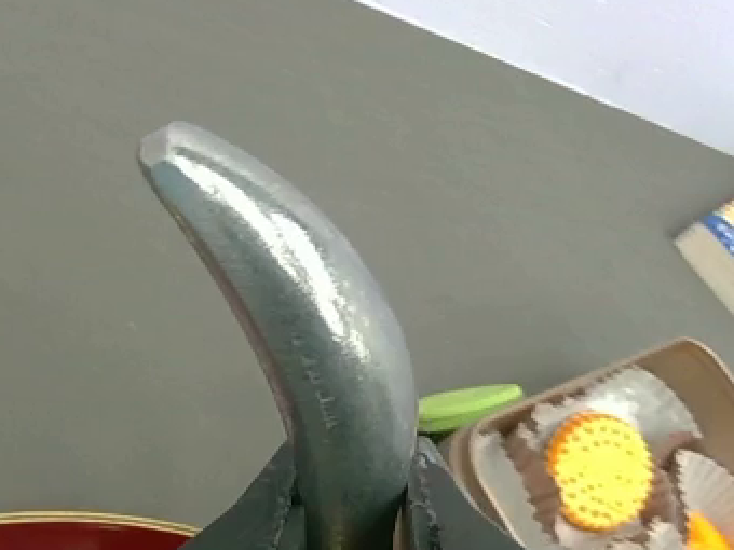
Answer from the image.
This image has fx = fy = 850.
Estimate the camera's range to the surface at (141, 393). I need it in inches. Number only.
10.9
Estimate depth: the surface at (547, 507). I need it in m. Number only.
0.312
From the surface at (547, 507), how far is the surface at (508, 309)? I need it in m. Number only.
0.131
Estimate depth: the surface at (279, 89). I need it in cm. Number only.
43.3
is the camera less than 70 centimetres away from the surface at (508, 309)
Yes.
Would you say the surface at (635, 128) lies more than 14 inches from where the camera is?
Yes.
